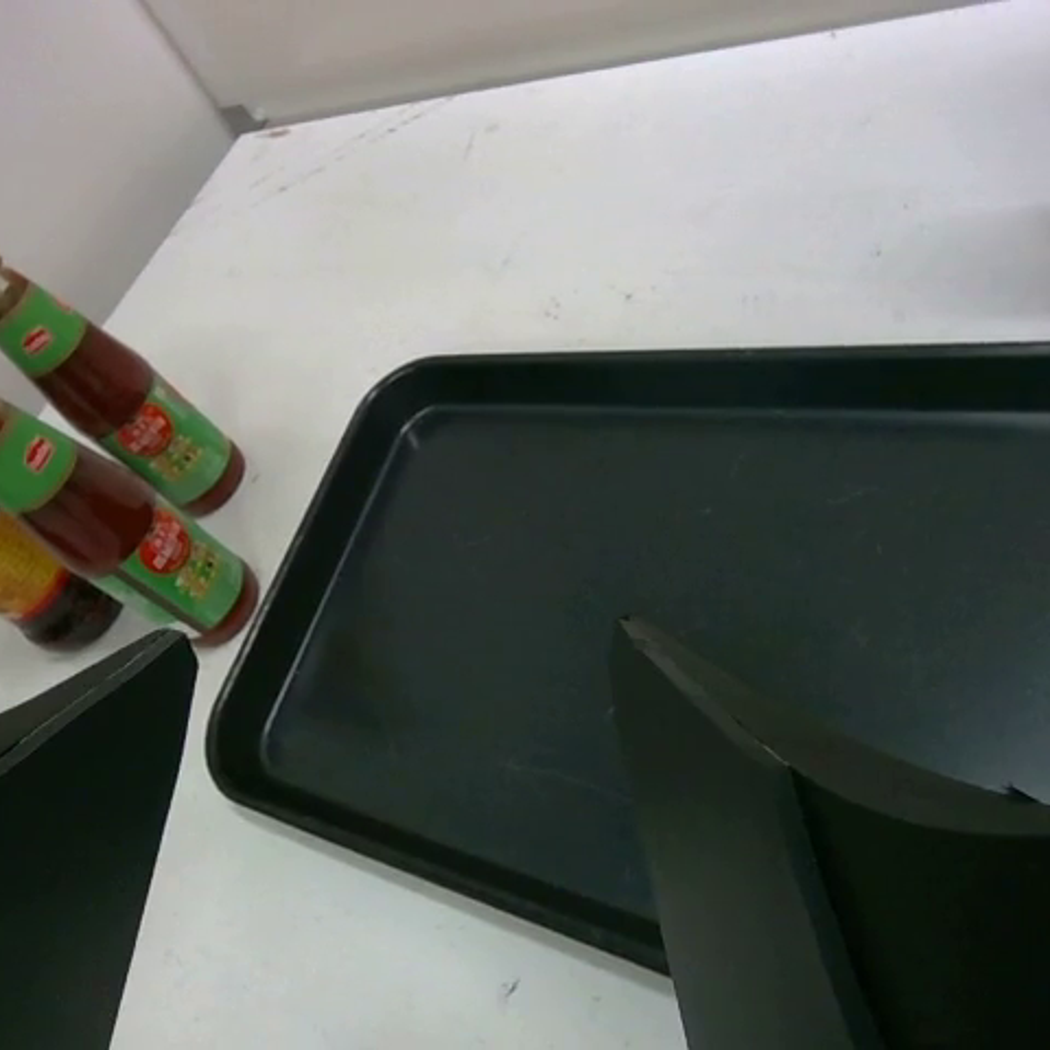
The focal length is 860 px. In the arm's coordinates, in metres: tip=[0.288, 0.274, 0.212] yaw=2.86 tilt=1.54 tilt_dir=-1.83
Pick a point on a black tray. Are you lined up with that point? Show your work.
Black tray: at (873, 530)
Spot straight below the gripper: (684, 907)
Gap right in the picture: about 0.095 m
Gap up in the picture: about 0.119 m
Picture right, in the arm's axes = (cos(yaw), sin(yaw)) = (cos(2.86), sin(2.86)) = (-0.961, 0.278)
Picture up, in the arm's axes = (-sin(yaw), cos(yaw)) = (-0.278, -0.961)
Move = gap right * picture right + gap up * picture up = 0.095 * (-0.961, 0.278) + 0.119 * (-0.278, -0.961) = (-0.124, -0.088) m
Goal = tip + move = (0.288, 0.274) + (-0.124, -0.088) = (0.164, 0.186) m
Distance to move = sqrt((-0.124)^2 + (-0.088)^2) = 0.152 m
Lined up (within 0.02 m)? 0.152 >= 0.02, so no
